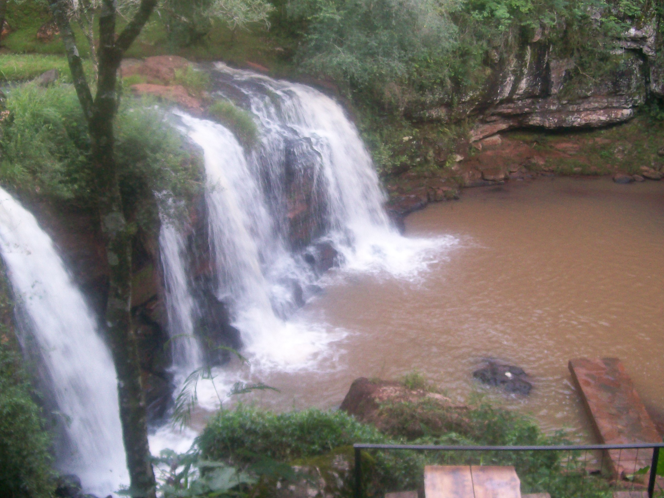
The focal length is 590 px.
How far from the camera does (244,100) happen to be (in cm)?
1193

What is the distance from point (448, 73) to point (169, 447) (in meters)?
12.0

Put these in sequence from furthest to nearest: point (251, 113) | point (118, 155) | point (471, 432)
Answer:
point (251, 113)
point (118, 155)
point (471, 432)

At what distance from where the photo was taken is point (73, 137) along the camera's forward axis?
7687 millimetres

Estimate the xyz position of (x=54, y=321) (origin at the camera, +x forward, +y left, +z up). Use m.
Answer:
(6.92, 3.22, -0.84)

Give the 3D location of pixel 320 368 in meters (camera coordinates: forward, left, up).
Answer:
(8.82, 0.18, -1.79)

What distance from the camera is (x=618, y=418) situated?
24.1ft

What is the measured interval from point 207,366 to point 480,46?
14525mm

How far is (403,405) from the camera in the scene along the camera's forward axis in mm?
6642

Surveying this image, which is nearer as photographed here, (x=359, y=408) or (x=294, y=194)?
(x=359, y=408)

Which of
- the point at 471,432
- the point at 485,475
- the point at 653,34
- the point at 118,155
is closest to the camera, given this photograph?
the point at 485,475

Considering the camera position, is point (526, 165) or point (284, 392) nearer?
point (284, 392)

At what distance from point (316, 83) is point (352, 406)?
927 cm

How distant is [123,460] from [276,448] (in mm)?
2800

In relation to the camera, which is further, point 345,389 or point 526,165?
point 526,165

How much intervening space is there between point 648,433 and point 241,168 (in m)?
7.44

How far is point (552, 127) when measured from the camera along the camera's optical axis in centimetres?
1767

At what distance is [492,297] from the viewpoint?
10587 millimetres

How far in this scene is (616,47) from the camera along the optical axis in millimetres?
17014

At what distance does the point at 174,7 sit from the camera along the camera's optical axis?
14.2m

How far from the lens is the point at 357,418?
6761 mm

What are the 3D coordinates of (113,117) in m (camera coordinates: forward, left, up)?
(4.11, 1.51, 0.91)

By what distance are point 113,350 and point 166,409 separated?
416 centimetres
